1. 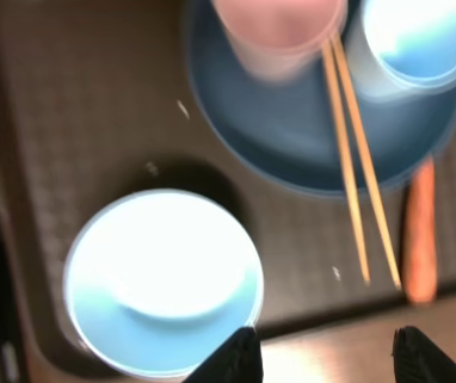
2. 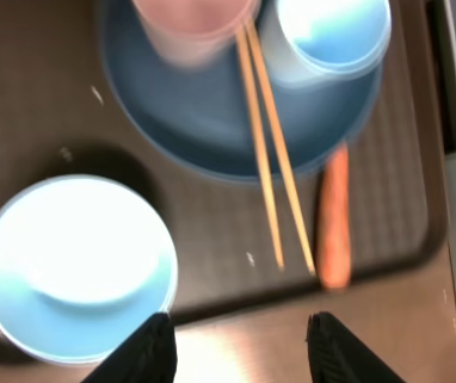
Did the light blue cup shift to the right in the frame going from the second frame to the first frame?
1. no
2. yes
2.
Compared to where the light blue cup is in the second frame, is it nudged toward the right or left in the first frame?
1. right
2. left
1.
